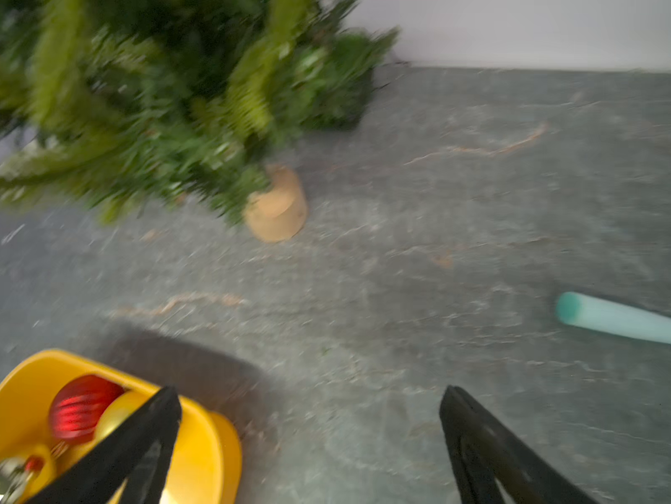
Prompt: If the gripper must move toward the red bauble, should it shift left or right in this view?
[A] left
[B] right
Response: A

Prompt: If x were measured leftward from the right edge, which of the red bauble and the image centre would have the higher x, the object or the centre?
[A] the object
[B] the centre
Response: A

